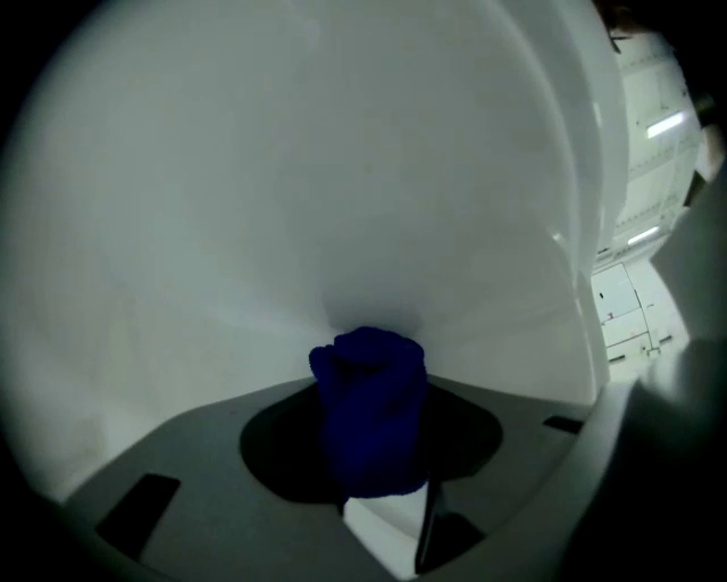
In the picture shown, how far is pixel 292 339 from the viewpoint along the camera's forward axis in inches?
4.34

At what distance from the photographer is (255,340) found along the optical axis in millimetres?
105

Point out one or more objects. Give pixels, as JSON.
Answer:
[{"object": "white cabinet", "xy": [285, 206]}, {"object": "blue cloth", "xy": [369, 388]}]

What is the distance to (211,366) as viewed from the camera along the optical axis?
0.098 m
